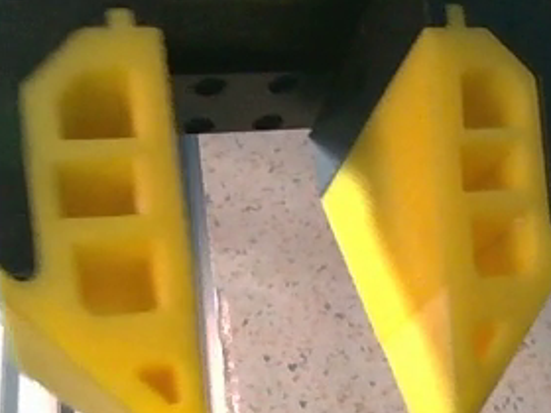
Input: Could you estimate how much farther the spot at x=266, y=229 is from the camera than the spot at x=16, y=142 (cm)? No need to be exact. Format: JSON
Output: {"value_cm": 27}
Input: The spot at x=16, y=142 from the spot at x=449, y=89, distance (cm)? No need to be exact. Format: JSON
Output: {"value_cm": 6}
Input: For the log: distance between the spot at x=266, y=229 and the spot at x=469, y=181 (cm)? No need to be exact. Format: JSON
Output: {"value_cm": 25}
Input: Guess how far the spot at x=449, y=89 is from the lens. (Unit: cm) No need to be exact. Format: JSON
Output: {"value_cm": 12}
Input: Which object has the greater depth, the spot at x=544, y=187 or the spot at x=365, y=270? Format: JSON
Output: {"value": "spot at x=365, y=270"}
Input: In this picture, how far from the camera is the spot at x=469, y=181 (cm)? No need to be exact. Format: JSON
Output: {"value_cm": 13}
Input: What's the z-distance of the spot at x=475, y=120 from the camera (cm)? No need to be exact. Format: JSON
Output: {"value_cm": 13}
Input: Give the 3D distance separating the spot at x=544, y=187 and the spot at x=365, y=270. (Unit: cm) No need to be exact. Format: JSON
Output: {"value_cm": 4}
